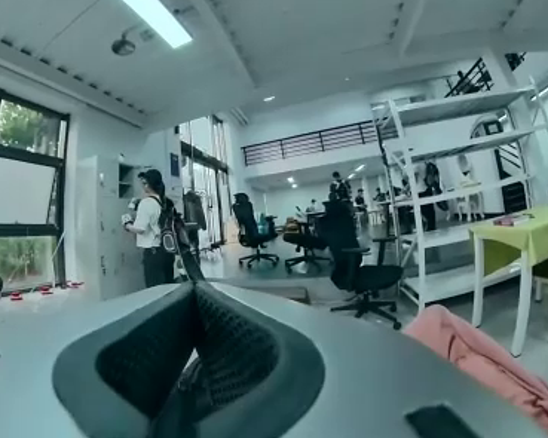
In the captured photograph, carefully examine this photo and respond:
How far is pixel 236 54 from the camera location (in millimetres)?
1889

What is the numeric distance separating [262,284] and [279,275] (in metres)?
0.338

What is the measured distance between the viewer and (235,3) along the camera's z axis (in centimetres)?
139.1

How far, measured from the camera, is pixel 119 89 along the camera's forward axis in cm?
207.8

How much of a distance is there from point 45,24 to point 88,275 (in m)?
2.506

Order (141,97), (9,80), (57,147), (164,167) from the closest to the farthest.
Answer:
(9,80), (57,147), (141,97), (164,167)

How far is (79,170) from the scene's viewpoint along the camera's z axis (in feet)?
5.851

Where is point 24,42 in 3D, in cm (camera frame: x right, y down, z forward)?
(-218.4, -159.2, 78.7)

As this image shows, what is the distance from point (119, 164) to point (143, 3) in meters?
1.706

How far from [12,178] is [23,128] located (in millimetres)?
615

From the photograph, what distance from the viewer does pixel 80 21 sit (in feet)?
3.112

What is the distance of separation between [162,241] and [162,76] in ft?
6.521

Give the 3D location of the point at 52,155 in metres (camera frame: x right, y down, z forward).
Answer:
(-2.591, -0.678, 1.737)

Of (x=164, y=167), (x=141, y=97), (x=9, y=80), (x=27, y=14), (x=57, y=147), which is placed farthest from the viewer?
(x=164, y=167)

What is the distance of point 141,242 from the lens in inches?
70.61

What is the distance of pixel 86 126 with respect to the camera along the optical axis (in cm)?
193.5

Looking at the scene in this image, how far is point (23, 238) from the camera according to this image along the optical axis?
146.6cm

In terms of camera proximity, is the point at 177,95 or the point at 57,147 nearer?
the point at 57,147

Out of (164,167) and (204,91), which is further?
(164,167)

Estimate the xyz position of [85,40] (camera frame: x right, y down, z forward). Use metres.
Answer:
(-1.656, -1.654, 1.160)

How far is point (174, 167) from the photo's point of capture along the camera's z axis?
381.5 centimetres

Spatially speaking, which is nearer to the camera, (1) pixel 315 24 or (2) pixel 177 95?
(1) pixel 315 24

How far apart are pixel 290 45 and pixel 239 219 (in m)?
2.505
